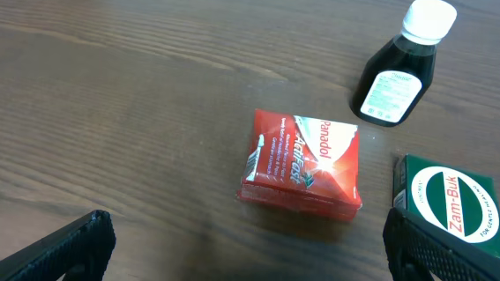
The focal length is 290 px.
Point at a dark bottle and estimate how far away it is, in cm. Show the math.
Location: (395, 81)
Edges: (365, 120), (448, 4)
Size in the image = √((448 - 365)² + (120 - 4)²) = 143 px
Real size ≈ 11.2 cm
Depth = focal length × real size / size in the image = 290 × 11.2 / 143 = 22.7 cm
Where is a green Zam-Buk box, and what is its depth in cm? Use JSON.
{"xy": [444, 193], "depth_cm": 20.1}
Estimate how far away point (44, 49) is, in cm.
33.7
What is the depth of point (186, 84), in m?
0.303
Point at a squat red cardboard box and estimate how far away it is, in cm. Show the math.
Location: (299, 178)
Edges: (249, 153), (358, 174)
Size in the image = √((358 - 249)² + (174 - 153)²) = 111 px
Real size ≈ 7.9 cm
Depth = focal length × real size / size in the image = 290 × 7.9 / 111 = 20.6 cm
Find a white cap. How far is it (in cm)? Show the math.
Location: (430, 16)
Edges: (417, 43), (438, 0)
Size in the image = √((438 - 417)² + (43 - 0)²) = 48 px
Real size ≈ 3.3 cm
Depth = focal length × real size / size in the image = 290 × 3.3 / 48 = 19.9 cm
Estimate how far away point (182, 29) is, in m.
0.366
